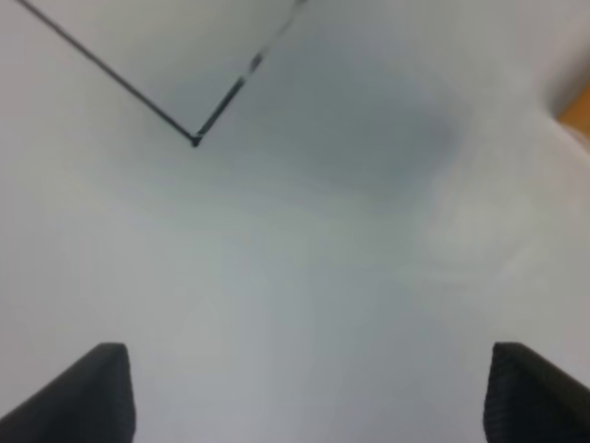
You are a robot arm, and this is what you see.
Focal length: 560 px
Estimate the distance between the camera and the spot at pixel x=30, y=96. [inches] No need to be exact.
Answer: 11 inches
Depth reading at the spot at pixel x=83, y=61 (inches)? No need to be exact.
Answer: 10 inches
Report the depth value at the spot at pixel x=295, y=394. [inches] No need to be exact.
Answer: 12 inches
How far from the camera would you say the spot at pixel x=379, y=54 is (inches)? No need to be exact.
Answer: 10 inches
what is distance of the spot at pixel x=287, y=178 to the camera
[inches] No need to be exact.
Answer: 10 inches
